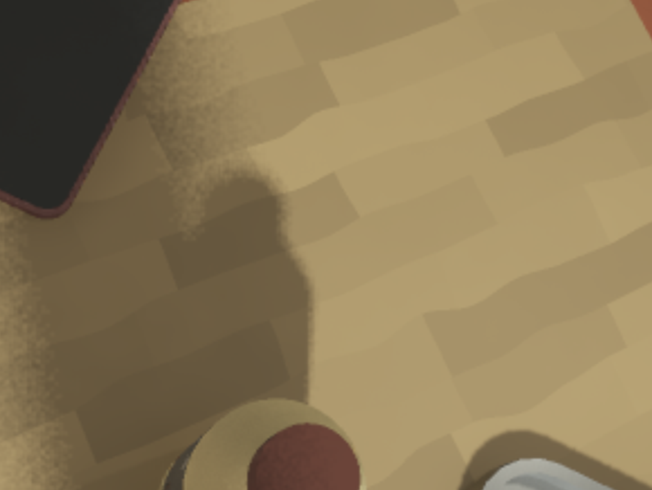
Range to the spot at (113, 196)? 43.7 cm
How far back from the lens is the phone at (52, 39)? 44.2 cm
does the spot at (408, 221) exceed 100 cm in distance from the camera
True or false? false
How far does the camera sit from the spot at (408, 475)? 43.4 cm
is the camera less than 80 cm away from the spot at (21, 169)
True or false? true
